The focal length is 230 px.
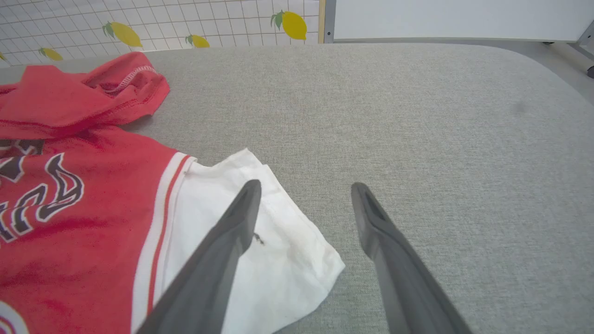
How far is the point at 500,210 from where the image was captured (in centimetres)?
16.7

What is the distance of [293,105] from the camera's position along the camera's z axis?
23.6 cm

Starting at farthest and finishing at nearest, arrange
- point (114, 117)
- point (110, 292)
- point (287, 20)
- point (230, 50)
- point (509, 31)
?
point (509, 31) → point (287, 20) → point (230, 50) → point (114, 117) → point (110, 292)

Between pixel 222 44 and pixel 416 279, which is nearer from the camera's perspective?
pixel 416 279

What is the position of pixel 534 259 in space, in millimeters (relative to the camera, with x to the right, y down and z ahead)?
(158, 61, 146)

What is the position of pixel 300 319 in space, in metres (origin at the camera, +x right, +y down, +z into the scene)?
(0.001, 0.087, 0.130)

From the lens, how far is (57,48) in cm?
78.6

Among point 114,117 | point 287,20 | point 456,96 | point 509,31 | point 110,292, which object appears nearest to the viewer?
point 110,292

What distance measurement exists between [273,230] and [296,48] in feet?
0.913

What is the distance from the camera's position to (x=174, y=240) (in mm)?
149

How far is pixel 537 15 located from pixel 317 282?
137.2 cm

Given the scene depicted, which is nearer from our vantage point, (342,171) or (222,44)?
(342,171)

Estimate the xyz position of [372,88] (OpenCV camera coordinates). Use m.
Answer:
(0.084, -0.088, 0.255)

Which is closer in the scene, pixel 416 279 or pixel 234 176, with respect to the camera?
pixel 416 279

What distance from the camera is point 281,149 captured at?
0.200 metres

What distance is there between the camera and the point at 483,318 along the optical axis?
0.421 feet

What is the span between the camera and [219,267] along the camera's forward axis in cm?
6.5

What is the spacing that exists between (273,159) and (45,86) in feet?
0.693

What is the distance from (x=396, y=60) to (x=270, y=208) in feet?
0.874

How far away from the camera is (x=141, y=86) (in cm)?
24.2

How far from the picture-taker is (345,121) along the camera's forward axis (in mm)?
220

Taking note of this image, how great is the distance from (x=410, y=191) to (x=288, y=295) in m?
0.116

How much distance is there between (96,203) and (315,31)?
2.620 ft
